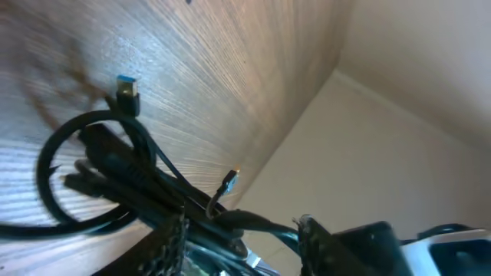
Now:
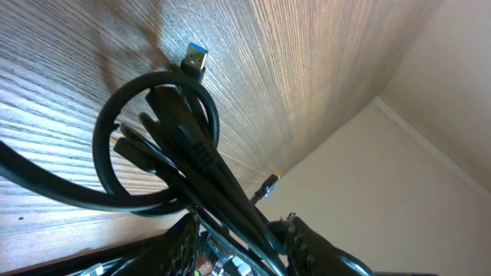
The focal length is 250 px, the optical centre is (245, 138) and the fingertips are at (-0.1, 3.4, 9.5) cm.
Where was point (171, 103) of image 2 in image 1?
[102, 138]
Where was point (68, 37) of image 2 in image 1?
out of view
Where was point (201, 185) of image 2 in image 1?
[139, 198]
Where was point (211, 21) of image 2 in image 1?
[134, 48]
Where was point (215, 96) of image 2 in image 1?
[162, 111]
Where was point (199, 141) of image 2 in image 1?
[130, 163]
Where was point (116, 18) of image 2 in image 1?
[39, 69]
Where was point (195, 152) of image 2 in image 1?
[129, 173]
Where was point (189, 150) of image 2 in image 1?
[123, 173]
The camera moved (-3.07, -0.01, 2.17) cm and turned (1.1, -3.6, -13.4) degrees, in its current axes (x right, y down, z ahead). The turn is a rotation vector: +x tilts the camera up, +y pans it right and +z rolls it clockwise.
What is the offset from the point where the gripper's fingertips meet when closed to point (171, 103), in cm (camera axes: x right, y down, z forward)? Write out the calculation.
Match in image 1: (102, 138)
Lens distortion: small
Corrected for the turn = (102, 138) rotated by (-1.1, 3.6, 13.4) degrees = (125, 112)
Parallax in x = 125 − 171 = -46 px
Pixels from centre = 125 − 245 = -120 px
Depth = (focal length × move right − pixels from centre × move ahead) ÷ parallax = (250 × (-3.07) − (-120) × 2.17) ÷ (-46) = (-767.5 − (-260.4)) ÷ (-46) = -507.1 ÷ (-46) = 11.0 cm
Right of the camera = (x − centre x) × depth ÷ focal length = (171 − 245) × 11.0 ÷ 250 = -3.3 cm
Down from the camera = (y − centre y) × depth ÷ focal length = (103 − 138) × 11.0 ÷ 250 = -1.5 cm
Offset = (right, down, depth) − fingertips = (-3.3, -1.5, 11.0) − (-0.1, 3.4, 9.5) = (-3.2, -4.9, 1.5) cm
Would the fingertips close on that exact spot? no
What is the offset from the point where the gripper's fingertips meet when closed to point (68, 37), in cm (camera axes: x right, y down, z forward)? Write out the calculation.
Match in image 1: out of view, so can't triangulate
Depth ≈ 12.0 cm
Right of the camera = (x − centre x) × depth ÷ focal length = (68 − 245) × 12.0 ÷ 250 = -8.5 cm
Down from the camera = (y − centre y) × depth ÷ focal length = (37 − 138) × 12.0 ÷ 250 = -4.8 cm
Offset = (right, down, depth) − fingertips = (-8.5, -4.8, 12.0) − (-0.1, 3.4, 9.5) = (-8.4, -8.2, 2.5) cm
Would the fingertips close on that exact spot? no
